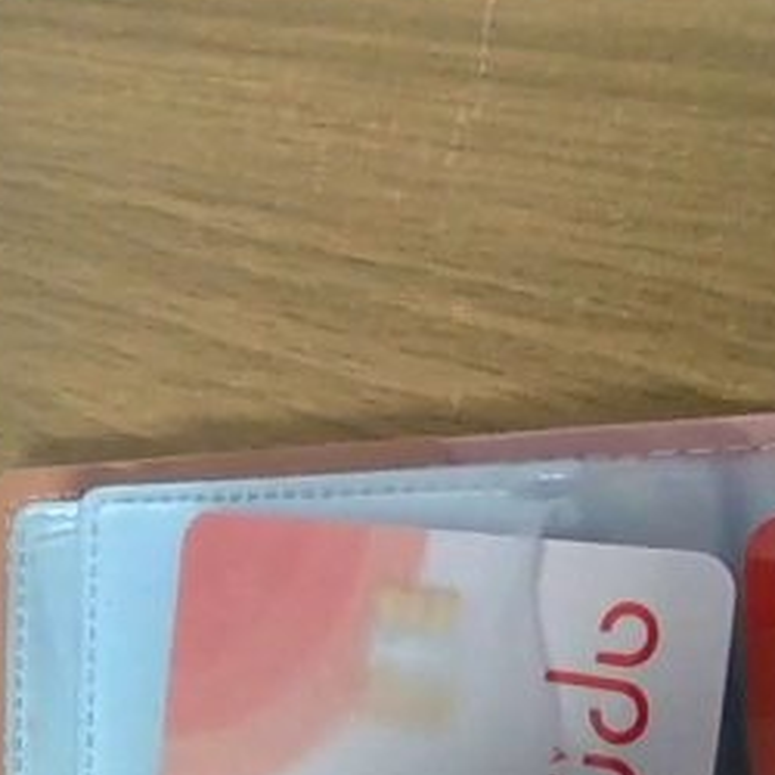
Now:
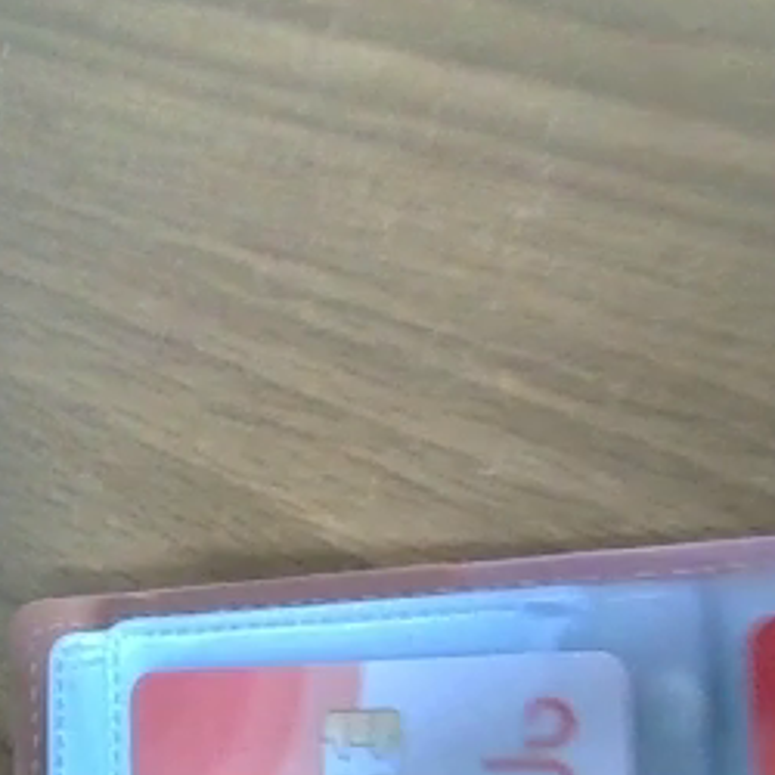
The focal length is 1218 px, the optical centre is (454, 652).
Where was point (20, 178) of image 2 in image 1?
out of view
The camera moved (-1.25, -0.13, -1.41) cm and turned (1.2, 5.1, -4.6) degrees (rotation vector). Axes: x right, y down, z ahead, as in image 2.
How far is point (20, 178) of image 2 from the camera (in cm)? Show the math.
Match in image 1: out of view, so can't triangulate
Depth ≈ 15.6 cm
